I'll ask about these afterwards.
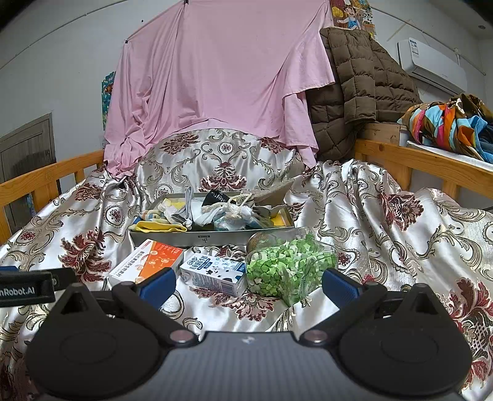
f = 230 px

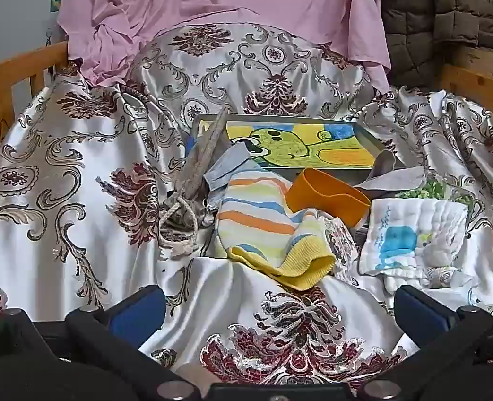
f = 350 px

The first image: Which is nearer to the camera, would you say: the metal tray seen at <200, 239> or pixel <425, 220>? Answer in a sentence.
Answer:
It's pixel <425, 220>.
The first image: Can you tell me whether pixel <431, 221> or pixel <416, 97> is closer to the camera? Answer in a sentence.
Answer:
Pixel <431, 221> sits closer.
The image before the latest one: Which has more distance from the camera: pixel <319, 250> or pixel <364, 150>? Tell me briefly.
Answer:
Pixel <364, 150>, by depth.
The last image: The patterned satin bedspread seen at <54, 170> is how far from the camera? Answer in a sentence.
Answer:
The depth is 36.6 centimeters.
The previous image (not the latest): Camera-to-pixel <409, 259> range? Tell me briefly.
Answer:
Approximately 29.6 centimeters.
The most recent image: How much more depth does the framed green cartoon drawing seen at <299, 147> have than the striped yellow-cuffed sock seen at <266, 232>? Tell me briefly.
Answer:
About 33.2 centimeters further away.
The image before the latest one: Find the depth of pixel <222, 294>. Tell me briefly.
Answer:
Estimated at 32.4 centimeters.
